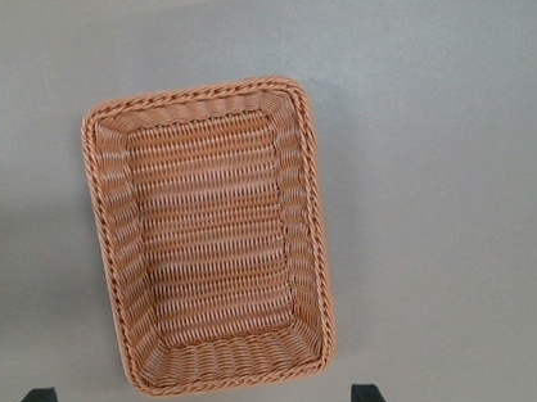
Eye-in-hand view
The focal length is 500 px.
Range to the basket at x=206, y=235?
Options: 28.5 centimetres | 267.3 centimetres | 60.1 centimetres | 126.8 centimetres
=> 60.1 centimetres
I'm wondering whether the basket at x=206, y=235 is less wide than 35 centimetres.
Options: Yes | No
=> Yes
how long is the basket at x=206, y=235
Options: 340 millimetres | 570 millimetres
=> 340 millimetres
